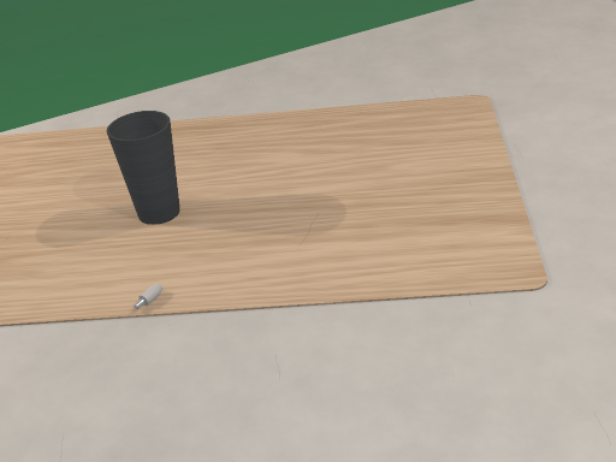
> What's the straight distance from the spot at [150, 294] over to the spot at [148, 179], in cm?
about 14 cm
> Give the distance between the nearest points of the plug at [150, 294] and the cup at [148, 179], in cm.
about 12 cm
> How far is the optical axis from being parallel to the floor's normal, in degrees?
about 56°
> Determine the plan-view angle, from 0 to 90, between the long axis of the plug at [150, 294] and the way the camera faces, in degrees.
about 38°
